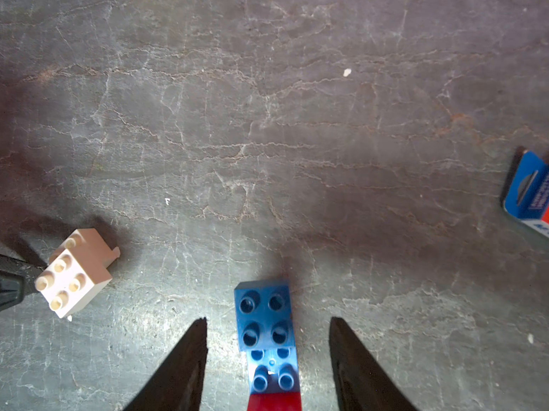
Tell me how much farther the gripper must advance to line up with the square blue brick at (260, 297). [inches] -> 1.4
